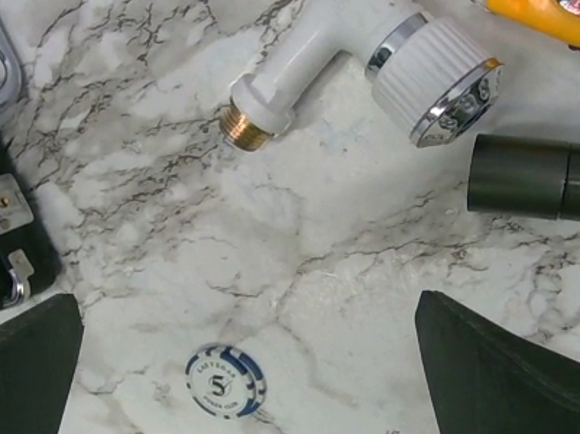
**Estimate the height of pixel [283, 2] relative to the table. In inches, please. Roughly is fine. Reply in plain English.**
It's 0 in up.

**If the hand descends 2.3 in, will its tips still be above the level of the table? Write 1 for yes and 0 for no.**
1

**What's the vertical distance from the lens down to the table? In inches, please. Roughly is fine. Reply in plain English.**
It's 9 in up.

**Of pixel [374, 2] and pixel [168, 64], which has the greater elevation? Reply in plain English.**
It's pixel [374, 2].

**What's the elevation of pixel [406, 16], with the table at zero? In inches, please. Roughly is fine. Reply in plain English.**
Its height is 1 in.

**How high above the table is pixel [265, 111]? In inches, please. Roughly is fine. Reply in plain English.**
Its height is 1 in.

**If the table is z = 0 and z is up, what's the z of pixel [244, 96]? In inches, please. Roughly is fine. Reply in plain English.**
Its height is 1 in.

